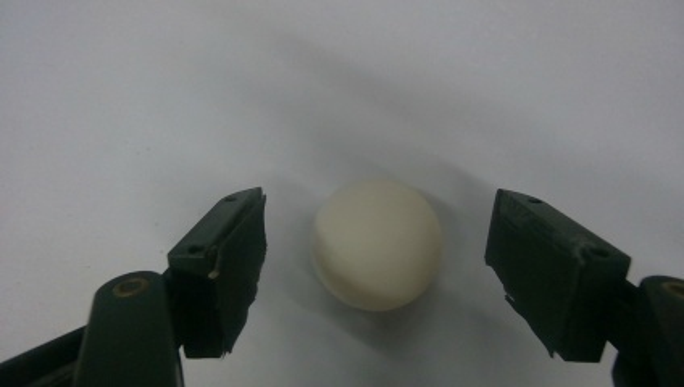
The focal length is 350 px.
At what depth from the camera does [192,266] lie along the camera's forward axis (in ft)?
0.208

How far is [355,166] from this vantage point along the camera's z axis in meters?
0.138

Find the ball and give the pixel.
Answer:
(376, 244)

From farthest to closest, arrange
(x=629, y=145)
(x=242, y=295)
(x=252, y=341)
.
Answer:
(x=629, y=145)
(x=252, y=341)
(x=242, y=295)

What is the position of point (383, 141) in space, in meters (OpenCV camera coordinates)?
(0.017, -0.021, 0.141)

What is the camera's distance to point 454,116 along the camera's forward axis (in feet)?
0.472

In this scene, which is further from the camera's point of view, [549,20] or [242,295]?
[549,20]

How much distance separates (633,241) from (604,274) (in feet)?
0.303

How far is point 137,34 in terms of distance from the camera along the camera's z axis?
14.9 cm

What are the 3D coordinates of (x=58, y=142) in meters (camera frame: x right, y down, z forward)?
(-0.111, -0.020, 0.137)

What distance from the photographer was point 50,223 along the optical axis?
0.426ft

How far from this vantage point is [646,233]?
135 mm

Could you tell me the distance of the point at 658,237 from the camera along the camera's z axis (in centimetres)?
13.4

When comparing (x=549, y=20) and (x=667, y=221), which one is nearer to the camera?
(x=667, y=221)

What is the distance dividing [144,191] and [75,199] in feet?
0.085

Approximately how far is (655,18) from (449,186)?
0.127 m

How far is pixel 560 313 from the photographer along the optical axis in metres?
0.071

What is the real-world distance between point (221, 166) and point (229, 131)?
15 millimetres
